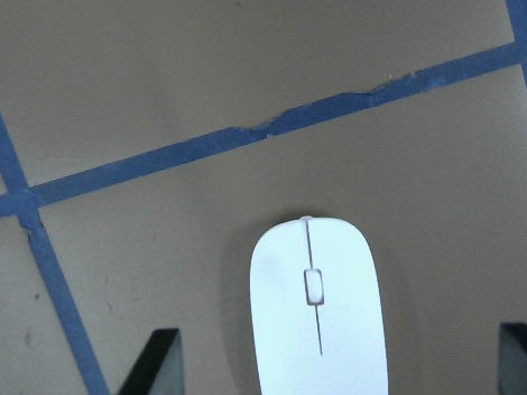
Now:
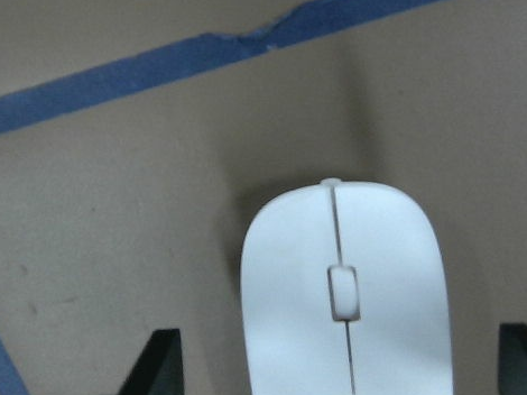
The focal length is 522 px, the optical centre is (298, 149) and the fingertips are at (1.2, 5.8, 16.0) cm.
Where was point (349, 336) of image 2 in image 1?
[318, 314]
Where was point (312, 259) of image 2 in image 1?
[293, 266]
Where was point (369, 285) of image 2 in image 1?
[329, 281]
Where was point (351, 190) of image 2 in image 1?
[318, 222]
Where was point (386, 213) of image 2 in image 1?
[339, 236]
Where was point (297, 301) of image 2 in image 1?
[284, 294]
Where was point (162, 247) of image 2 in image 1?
[196, 263]
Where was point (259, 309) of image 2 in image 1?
[261, 300]
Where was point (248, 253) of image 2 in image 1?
[254, 263]
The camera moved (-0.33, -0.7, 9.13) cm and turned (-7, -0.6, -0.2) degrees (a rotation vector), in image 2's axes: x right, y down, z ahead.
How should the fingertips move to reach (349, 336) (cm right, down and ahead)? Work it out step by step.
Match in image 1: (318, 314)
Lens distortion: small
With the camera's turn undone = (318, 314) rotated by (7, 0.6, 0.2) degrees = (322, 246)
Shift in y = 246 - 336 = -90 px
Pixels from centre = 246 - 149 = 97 px
Depth = (focal length × move down - pixels from centre × move ahead) / shift = (522 × (-0.7) - 97 × 9.13) / (-90) = (-365.4 - 885.61) / (-90) = -1251.01 / (-90) = 13.9 cm
Right of the camera = (x - centre x) × depth / focal length = (349 - 298) × 13.9 / 522 = 1.4 cm
Down from the camera = (y - centre y) × depth / focal length = (336 - 149) × 13.9 / 522 = 5.0 cm
From the fingertips = (right, down, depth) - fingertips = (1.4, 5.0, 13.9) - (1.2, 5.8, 16.0) = (0.2, -0.8, -2.1) cm
Would closing now pinch that exact spot? maybe
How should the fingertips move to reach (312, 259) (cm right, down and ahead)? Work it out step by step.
Match in image 1: (293, 266)
Lens distortion: small
With the camera's turn undone = (293, 266) rotated by (7, 0.6, 0.2) degrees = (298, 200)
Shift in y = 200 - 259 = -59 px
Pixels from centre = 200 - 149 = 51 px
Depth = (focal length × move down - pixels from centre × move ahead) / shift = (522 × (-0.7) - 51 × 9.13) / (-59) = (-365.4 - 465.63) / (-59) = -831.03 / (-59) = 14.1 cm
Right of the camera = (x - centre x) × depth / focal length = (312 - 298) × 14.1 / 522 = 0.4 cm
Down from the camera = (y - centre y) × depth / focal length = (259 - 149) × 14.1 / 522 = 3.0 cm
From the fingertips = (right, down, depth) - fingertips = (0.4, 3.0, 14.1) - (1.2, 5.8, 16.0) = (-0.8, -2.8, -1.9) cm
Would closing now pinch that exact spot? no
